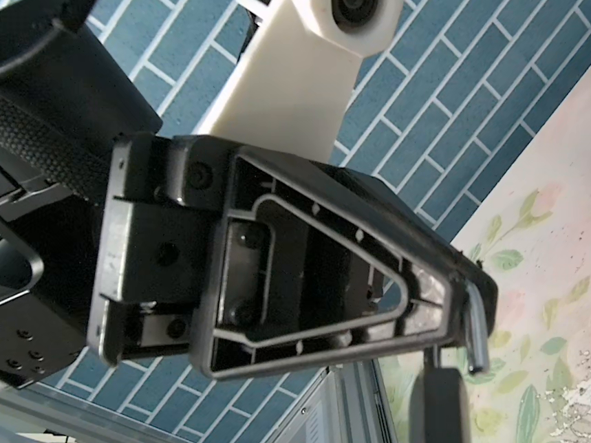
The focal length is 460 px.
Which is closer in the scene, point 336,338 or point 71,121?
point 336,338

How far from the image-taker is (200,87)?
1.995 feet

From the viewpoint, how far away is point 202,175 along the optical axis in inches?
5.15

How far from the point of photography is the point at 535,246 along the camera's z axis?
44.9 centimetres

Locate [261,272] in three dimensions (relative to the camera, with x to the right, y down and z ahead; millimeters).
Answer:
(-7, 13, 135)

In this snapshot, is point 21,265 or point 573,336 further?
point 573,336

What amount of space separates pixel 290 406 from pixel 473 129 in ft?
1.620

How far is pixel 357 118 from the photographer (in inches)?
24.26

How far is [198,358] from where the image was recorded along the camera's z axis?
0.454ft

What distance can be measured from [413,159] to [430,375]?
0.577 meters

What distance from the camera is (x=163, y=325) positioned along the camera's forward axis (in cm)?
14.1

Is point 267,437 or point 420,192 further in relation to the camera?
point 267,437

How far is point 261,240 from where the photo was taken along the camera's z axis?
0.135 m

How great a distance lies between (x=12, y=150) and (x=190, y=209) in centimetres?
8.3

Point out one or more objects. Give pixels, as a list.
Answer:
- padlock [439, 419]

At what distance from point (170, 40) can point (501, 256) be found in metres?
0.442

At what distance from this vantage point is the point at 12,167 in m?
0.194

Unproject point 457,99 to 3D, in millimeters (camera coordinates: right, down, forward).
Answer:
(221, -156, 603)
